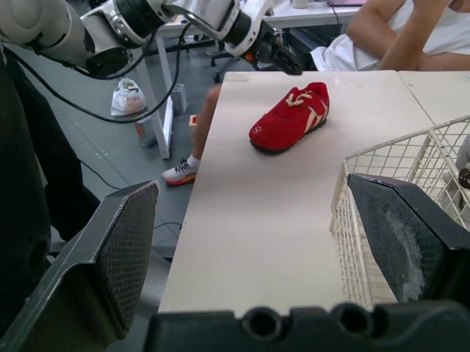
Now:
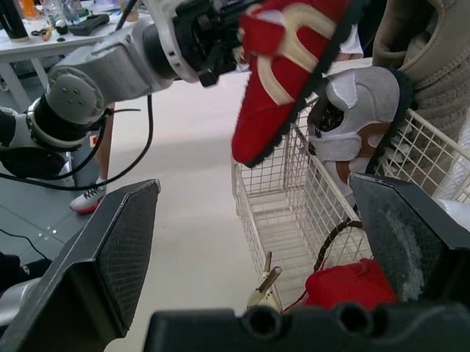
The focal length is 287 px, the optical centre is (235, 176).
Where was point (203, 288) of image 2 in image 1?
[277, 307]
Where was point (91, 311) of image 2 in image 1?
on the gripper
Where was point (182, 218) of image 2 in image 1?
[269, 221]
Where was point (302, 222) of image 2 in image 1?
hidden
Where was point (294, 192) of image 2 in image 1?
hidden
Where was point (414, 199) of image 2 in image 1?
on the gripper
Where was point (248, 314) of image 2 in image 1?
on the gripper
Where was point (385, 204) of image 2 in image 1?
on the gripper
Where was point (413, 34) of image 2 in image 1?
out of view
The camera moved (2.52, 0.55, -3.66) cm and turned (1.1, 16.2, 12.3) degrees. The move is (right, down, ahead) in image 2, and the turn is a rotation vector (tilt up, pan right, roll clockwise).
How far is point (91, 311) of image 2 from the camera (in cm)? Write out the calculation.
Same point in image 1: it moves with the camera, so can't triangulate
Estimated depth ≈ 6.2 cm
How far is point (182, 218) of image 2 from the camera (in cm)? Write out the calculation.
Same point in image 1: (269, 221)
Lens distortion: small
Corrected for the turn = (269, 221) rotated by (-1.1, -16.2, -12.3) degrees = (197, 227)
Parallax in x = 197 - 182 = 15 px
Pixels from centre = 197 - 235 = -38 px
Depth = (focal length · move right - pixels from centre · move ahead) / parallax = (287 · 2.52 - (-38) · (-3.66)) / 15 = (723.24 - 139.08) / 15 = 584.16 / 15 = 38.9 cm
